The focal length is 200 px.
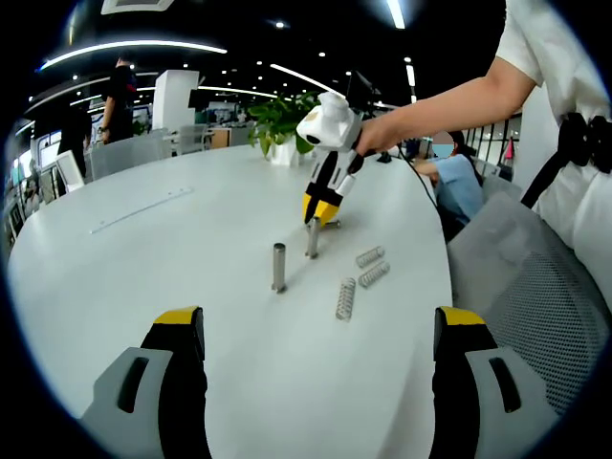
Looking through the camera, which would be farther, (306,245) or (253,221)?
(253,221)

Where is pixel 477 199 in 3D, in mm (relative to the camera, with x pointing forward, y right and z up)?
(968, 1045, 159)

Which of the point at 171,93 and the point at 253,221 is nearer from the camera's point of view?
the point at 253,221

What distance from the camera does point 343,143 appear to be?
0.871ft

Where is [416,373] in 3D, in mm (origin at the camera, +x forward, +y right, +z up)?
(131, 95, -138)

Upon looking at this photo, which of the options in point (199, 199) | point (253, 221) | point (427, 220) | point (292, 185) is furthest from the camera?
point (292, 185)

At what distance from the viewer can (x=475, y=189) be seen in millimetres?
958

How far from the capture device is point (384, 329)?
0.180 meters

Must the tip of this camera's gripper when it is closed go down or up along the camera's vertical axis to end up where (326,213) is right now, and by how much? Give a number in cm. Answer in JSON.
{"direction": "up", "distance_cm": 7.5}

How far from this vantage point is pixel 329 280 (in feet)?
0.792

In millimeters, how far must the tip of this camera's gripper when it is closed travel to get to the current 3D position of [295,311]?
87

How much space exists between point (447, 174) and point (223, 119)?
6.282 m

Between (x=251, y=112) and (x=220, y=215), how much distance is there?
0.601 metres

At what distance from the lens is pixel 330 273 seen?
0.255 metres

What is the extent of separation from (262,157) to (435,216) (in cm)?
76.8

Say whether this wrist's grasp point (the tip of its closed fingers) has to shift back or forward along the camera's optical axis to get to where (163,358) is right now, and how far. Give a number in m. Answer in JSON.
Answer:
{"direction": "back", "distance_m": 0.066}

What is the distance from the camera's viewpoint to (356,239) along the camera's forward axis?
337 mm

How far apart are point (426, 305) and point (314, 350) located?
0.501ft

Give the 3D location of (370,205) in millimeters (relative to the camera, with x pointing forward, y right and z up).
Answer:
(494, 144, 48)

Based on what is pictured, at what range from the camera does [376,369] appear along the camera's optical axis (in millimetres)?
139

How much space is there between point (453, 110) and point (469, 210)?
109.2 cm

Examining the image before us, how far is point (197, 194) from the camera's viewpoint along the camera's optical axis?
432 mm

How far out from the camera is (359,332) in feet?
0.580

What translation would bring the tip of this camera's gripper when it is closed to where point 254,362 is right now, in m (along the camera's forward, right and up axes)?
(0.021, -0.053, -0.058)

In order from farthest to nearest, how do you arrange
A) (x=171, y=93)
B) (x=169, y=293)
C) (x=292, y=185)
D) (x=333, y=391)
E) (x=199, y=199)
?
1. (x=171, y=93)
2. (x=292, y=185)
3. (x=199, y=199)
4. (x=169, y=293)
5. (x=333, y=391)

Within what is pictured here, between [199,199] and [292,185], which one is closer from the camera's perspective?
[199,199]

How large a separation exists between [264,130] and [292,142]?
132 millimetres
